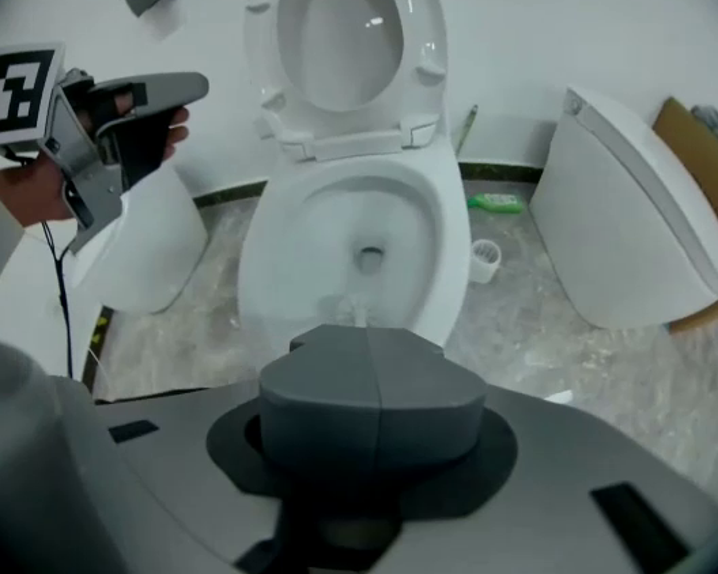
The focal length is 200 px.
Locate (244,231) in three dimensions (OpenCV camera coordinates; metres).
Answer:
(-0.538, -0.247, 0.862)

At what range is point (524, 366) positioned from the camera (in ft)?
1.578

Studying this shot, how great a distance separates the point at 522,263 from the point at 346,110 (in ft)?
2.358

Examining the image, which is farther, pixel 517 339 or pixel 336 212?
pixel 517 339

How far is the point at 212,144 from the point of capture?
0.688m

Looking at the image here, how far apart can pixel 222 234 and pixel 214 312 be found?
40.9cm

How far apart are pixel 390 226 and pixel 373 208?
0.061 metres

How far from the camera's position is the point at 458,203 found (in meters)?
0.269

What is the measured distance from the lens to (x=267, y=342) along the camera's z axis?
0.231 meters

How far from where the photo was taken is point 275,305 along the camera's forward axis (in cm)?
27.2

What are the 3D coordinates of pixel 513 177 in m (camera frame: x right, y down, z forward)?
(0.715, -0.488, 0.726)

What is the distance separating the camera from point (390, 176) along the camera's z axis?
360 millimetres

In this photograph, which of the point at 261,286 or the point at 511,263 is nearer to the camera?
the point at 261,286

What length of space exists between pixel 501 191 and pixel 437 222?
0.751 meters

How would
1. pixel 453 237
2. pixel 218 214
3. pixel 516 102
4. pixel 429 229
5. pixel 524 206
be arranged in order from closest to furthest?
pixel 453 237, pixel 429 229, pixel 516 102, pixel 524 206, pixel 218 214

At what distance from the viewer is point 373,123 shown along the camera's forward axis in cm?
30.4

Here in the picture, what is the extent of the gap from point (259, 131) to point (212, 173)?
1.329 feet

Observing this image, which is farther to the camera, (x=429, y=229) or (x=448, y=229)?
(x=429, y=229)

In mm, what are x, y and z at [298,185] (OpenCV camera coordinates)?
(-118, -193, 357)

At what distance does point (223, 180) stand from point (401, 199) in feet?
3.234

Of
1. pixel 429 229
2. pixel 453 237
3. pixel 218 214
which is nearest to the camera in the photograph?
pixel 453 237

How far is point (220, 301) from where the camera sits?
72.2cm

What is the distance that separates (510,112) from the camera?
0.486 meters
